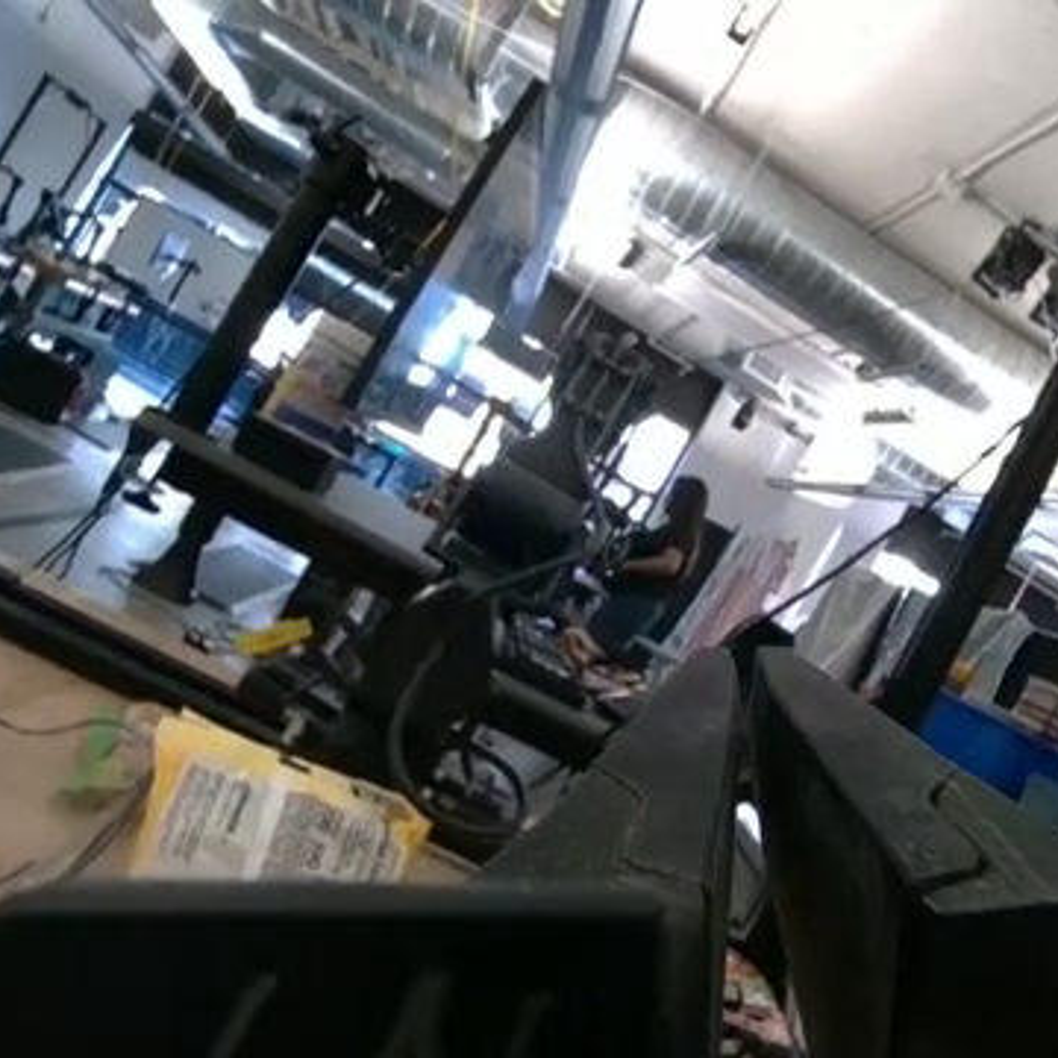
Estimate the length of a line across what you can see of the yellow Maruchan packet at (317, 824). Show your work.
True size ≈ 10.8 cm
Edge pixels: (150, 792), (419, 844)
Apparent size = sqrt((419 - 150)^2 + (844 - 792)^2) = 274 px
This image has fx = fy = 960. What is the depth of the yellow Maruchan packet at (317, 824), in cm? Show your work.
Distance from the camera = focal length * true size / apparent size = 960 * 10.8 / 274 = 37.8 cm
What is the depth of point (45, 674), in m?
0.662
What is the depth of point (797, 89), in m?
3.923
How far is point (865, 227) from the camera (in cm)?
466.0
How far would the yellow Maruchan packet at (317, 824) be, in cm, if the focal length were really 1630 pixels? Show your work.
Distance from the camera = focal length * true size / apparent size = 1630 * 10.8 / 274 = 64.2 cm
